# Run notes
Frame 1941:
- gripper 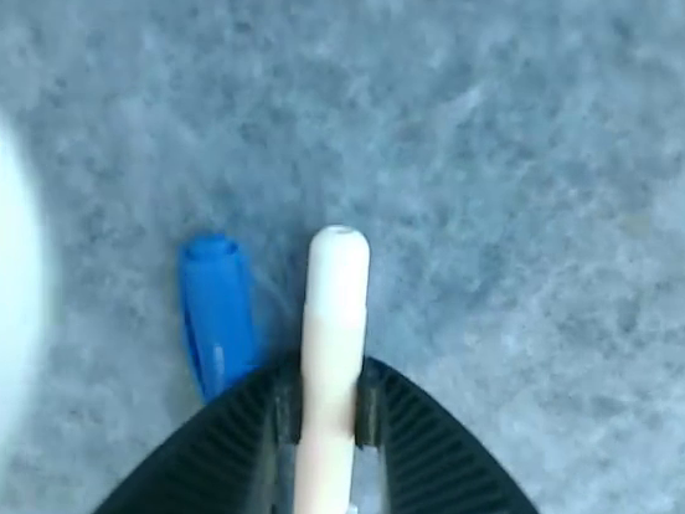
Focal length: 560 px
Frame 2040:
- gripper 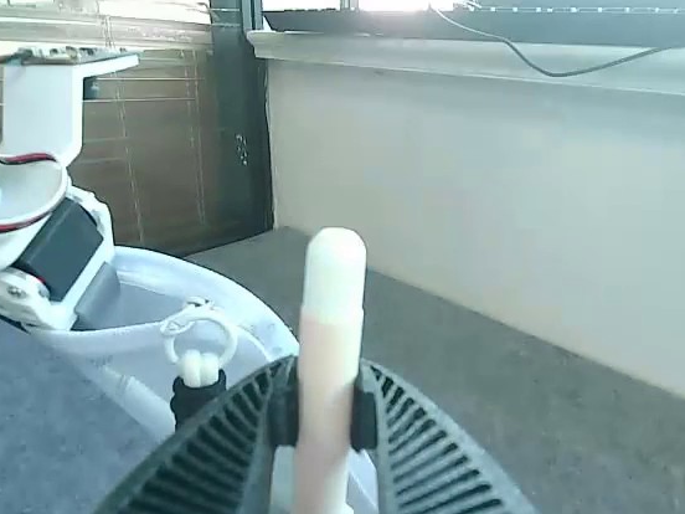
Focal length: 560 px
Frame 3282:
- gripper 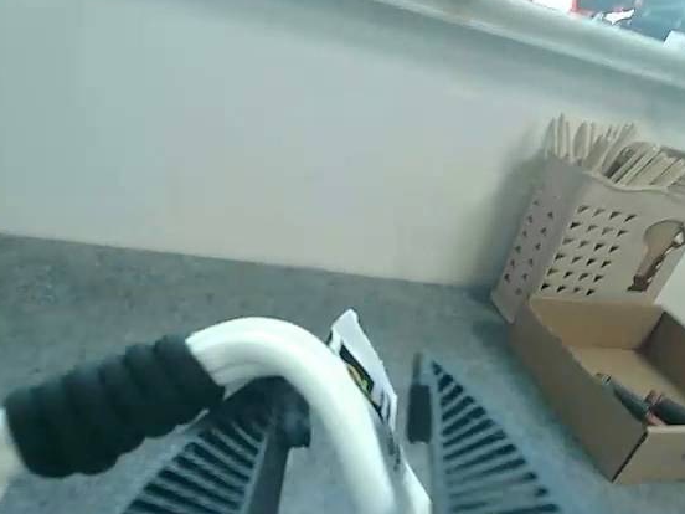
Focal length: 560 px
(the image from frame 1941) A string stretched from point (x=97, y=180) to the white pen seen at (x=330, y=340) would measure 53 millimetres.
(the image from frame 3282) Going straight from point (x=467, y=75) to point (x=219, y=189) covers 243 millimetres.
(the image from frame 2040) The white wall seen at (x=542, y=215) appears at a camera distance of 513 millimetres.
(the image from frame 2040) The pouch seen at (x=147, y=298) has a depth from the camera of 224 millimetres.
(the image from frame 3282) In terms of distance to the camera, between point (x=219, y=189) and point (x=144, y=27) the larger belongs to point (x=219, y=189).
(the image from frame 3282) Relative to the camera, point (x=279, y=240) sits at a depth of 536 millimetres.
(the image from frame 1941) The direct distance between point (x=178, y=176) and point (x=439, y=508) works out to 73 millimetres.
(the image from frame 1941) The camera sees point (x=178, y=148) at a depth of 104 millimetres.
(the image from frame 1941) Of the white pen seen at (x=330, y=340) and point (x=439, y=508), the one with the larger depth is the white pen seen at (x=330, y=340).
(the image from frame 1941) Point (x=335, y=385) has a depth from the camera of 112 millimetres.
